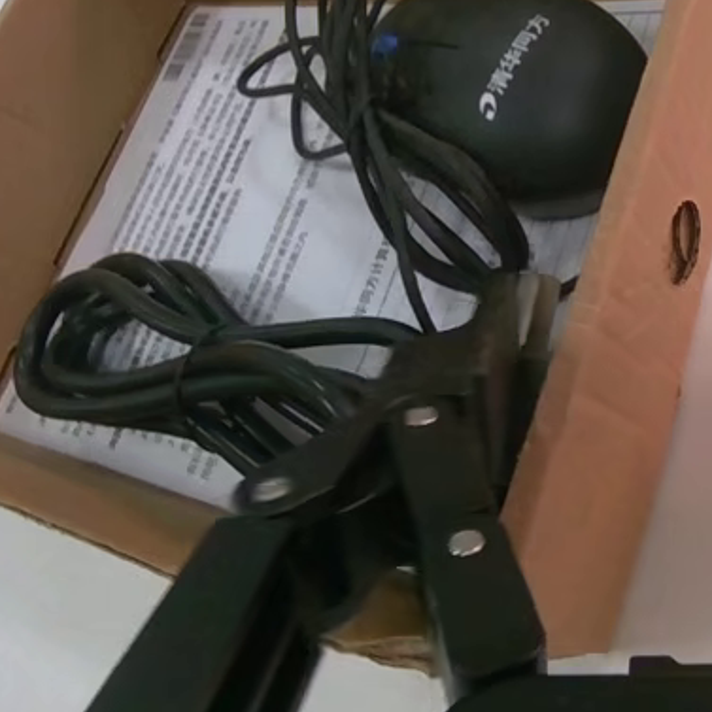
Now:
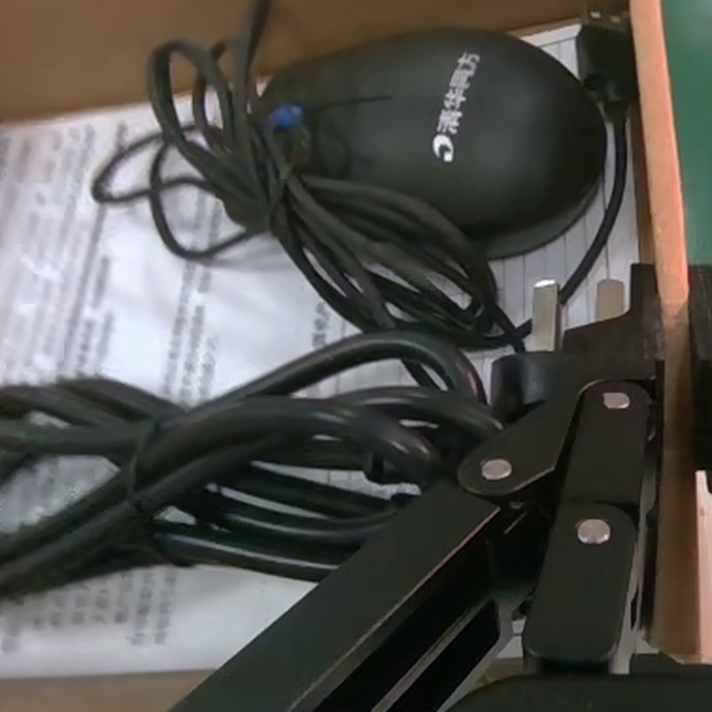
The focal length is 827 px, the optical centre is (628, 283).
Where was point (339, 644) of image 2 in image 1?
on the gripper
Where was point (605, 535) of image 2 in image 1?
on the gripper
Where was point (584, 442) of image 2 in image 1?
on the gripper
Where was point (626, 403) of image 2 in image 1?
on the gripper
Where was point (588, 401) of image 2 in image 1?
on the gripper
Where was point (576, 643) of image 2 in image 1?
on the gripper
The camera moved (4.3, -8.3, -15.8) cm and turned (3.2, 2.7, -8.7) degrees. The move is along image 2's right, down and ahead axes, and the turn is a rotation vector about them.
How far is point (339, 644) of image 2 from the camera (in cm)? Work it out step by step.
Match in image 1: it moves with the camera, so can't triangulate
Depth: about 7.5 cm
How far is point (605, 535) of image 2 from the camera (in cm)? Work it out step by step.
Match in image 1: it moves with the camera, so can't triangulate
Depth: about 8.7 cm
